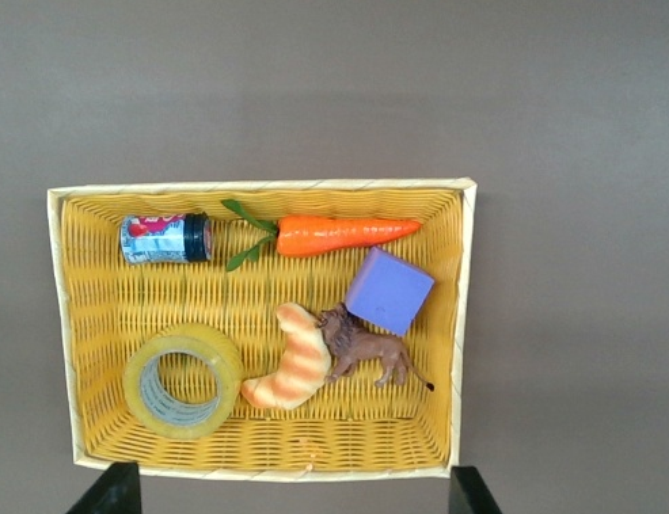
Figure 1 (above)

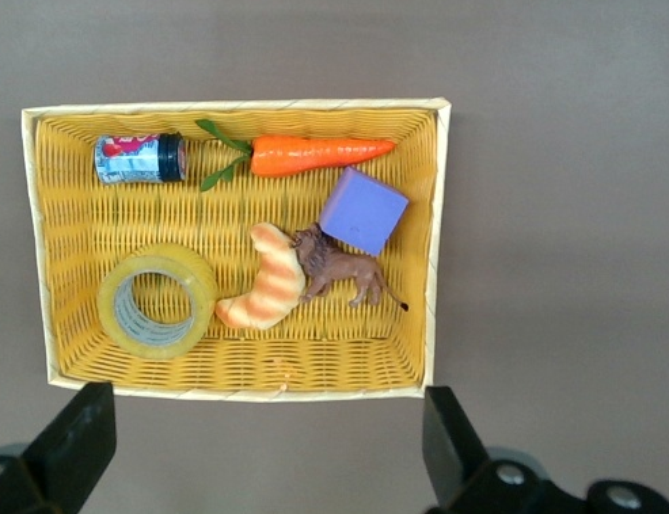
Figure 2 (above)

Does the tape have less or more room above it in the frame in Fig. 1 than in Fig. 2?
More.
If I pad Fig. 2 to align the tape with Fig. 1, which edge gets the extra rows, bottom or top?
Top.
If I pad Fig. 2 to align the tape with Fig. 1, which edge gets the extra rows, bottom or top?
Top.
